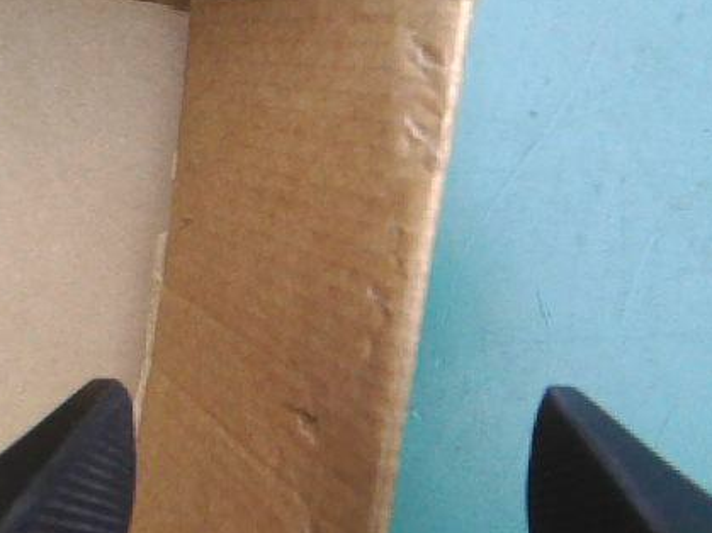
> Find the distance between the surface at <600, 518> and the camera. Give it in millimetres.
99 millimetres
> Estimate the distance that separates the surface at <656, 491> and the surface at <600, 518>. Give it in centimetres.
0.9 centimetres
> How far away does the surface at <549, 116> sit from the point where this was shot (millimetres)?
235 millimetres
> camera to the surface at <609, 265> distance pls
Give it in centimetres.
24.1 centimetres
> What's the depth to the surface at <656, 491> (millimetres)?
93 millimetres
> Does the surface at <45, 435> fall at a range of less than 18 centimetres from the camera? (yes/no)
yes
